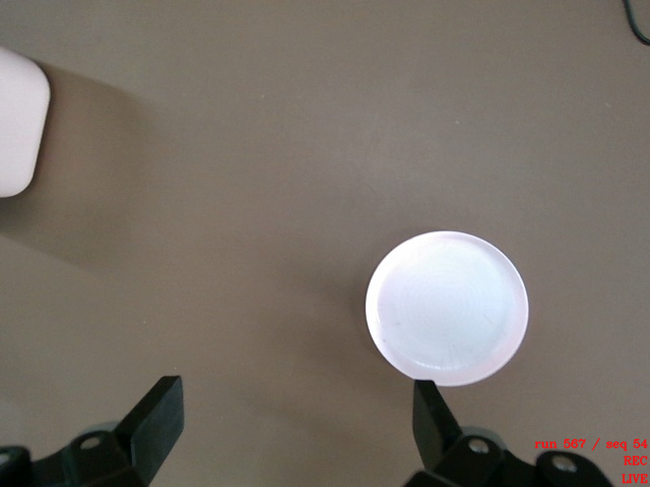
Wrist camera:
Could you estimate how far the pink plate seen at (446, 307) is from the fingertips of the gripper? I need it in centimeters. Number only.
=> 34.7
